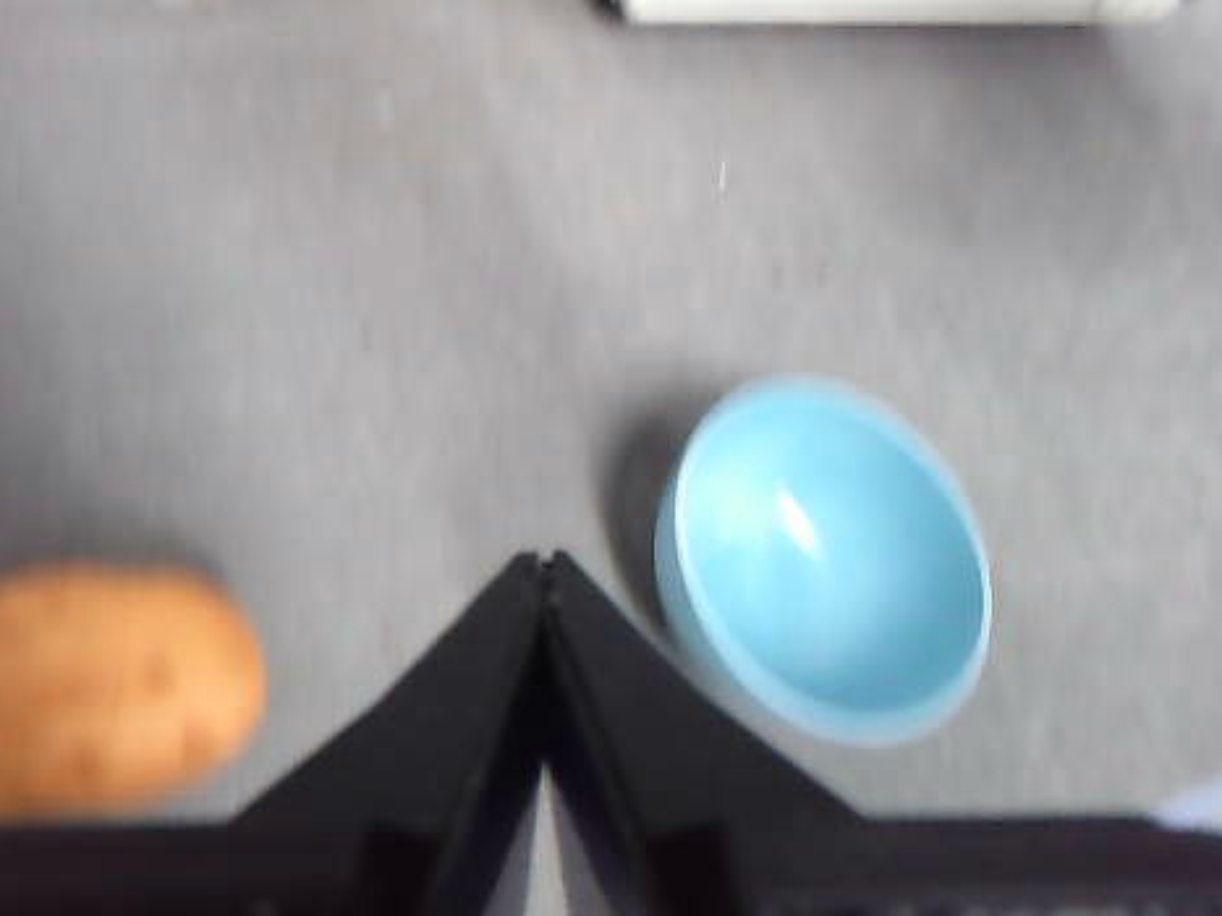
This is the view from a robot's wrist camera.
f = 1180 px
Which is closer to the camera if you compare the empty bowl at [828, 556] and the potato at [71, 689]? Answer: The potato
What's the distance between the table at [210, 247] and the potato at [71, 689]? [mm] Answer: 181 mm
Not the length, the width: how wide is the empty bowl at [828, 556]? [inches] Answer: 4.8 in
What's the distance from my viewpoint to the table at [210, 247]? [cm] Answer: 42.8 cm
